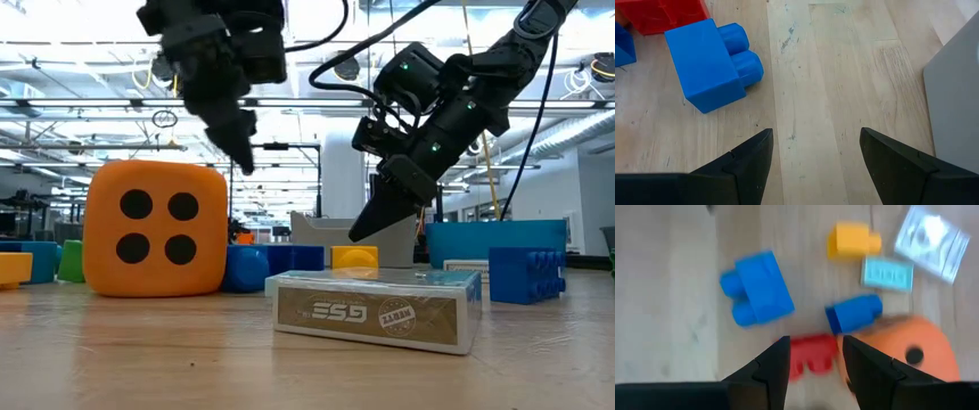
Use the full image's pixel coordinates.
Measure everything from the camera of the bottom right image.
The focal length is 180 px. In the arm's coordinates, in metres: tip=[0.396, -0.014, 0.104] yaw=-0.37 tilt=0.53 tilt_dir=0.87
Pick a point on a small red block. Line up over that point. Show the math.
Small red block: at (811, 354)
Going straight down, the gripper lands at: (790, 339)
Error right in the picture ≈ 0.017 m
Error up in the picture ≈ -0.015 m
Picture right, in the arm's axes = (cos(yaw), sin(yaw)) = (cos(-0.37), sin(-0.37)) = (0.932, -0.362)
Picture up, in the arm's axes = (-sin(yaw), cos(yaw)) = (0.362, 0.932)
Move = error right * picture right + error up * picture up = 0.017 * (0.932, -0.362) + (-0.015) * (0.362, 0.932) = (0.010, -0.020) m
New position = tip + move = (0.396, -0.014) + (0.010, -0.020) = (0.406, -0.034) m
Length of the move = sqrt(0.010^2 + (-0.020)^2) = 0.022 m
Lined up before the move (within 0.02 m)? 0.022 >= 0.02, so no
